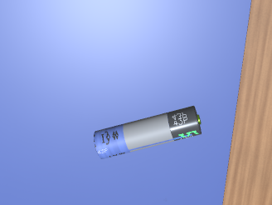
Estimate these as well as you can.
Operator: Need the farther of the spot at (88, 185) and the spot at (104, 1) from the camera.
A: the spot at (88, 185)
B: the spot at (104, 1)
Robot: A
Operator: Need the farther of the spot at (31, 183) and the spot at (152, 141) from the camera.
A: the spot at (31, 183)
B: the spot at (152, 141)
Robot: A
Operator: I want to know how far the spot at (74, 69) is from the battery @ (148, 132).
A: 6 cm
B: 10 cm
Robot: A
Operator: Tell me how far into the scene the battery @ (148, 132) sits, measured from the camera.
A: 13 cm
B: 4 cm
C: 7 cm
D: 25 cm
Robot: D
Operator: what is distance of the spot at (74, 69) to the camera
A: 56 cm
B: 122 cm
C: 267 cm
D: 26 cm
Robot: D
Operator: Range to the spot at (59, 69)?
A: 118 cm
B: 55 cm
C: 26 cm
D: 12 cm
Robot: C
Operator: At what distance from the camera does the spot at (219, 101) appear?
A: 44 cm
B: 26 cm
Robot: B
Operator: distance the spot at (152, 141) and the spot at (31, 183)
A: 9 cm
B: 15 cm
Robot: A
